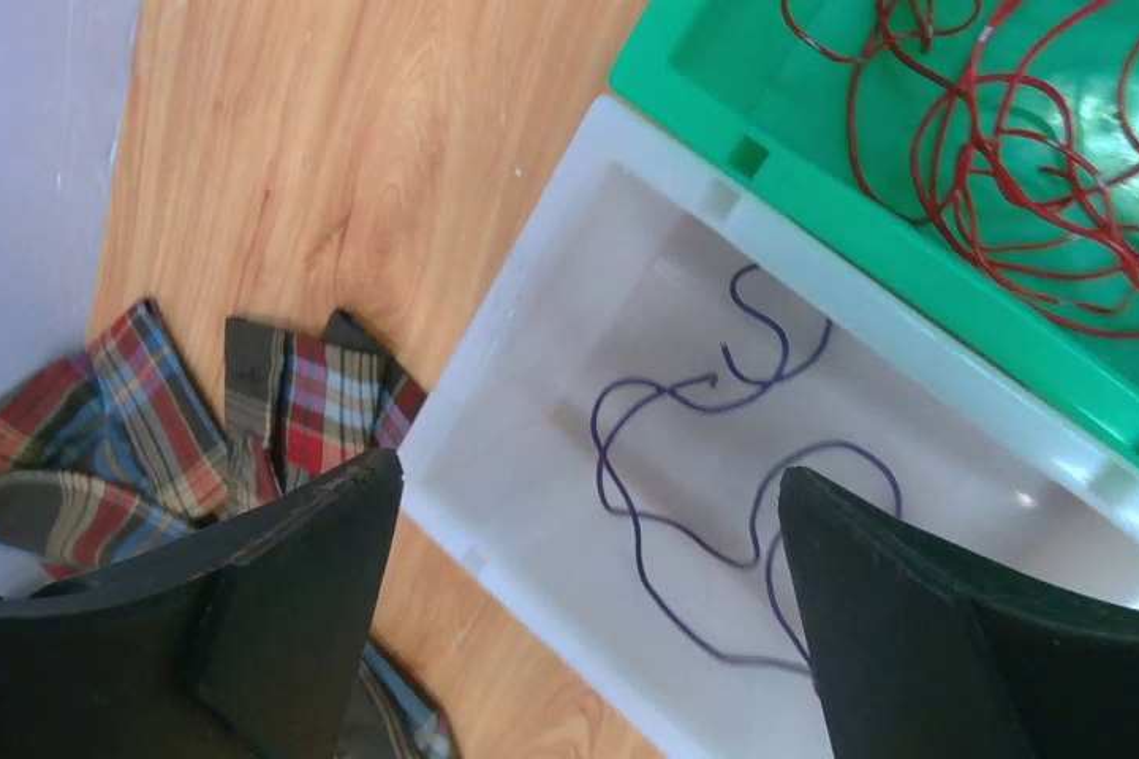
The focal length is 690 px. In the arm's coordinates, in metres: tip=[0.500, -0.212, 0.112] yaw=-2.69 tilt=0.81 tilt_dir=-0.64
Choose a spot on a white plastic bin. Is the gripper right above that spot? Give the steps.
White plastic bin: pixel (590, 283)
Where the gripper would land: (707, 402)
Error right in the picture ≈ -0.020 m
Error up in the picture ≈ 0.040 m
Picture right, in the arm's axes = (cos(yaw), sin(yaw)) = (cos(-2.69), sin(-2.69)) = (-0.900, -0.436)
Picture up, in the arm's axes = (-sin(yaw), cos(yaw)) = (0.436, -0.900)
Move = error right × picture right + error up × picture up = -0.020 × (-0.900, -0.436) + 0.040 × (0.436, -0.900) = (0.035, -0.027) m
Goal = tip + move = (0.500, -0.212) + (0.035, -0.027) = (0.535, -0.239) m
Distance to move = √(0.035² + (-0.027)²) = 0.044 m
Lined up (within 0.02 m)? 0.044 ≥ 0.02, so no
